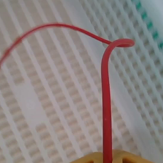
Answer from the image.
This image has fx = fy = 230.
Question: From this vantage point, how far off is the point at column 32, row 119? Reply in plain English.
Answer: The z-distance from the camera to the point at column 32, row 119 is 24.7 centimetres.

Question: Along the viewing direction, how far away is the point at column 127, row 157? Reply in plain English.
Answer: The point at column 127, row 157 appears at a camera distance of 8.3 centimetres.

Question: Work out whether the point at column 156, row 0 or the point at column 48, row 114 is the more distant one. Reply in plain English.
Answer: Looking at the point at column 156, row 0 and the point at column 48, row 114, the one further back is the point at column 48, row 114.

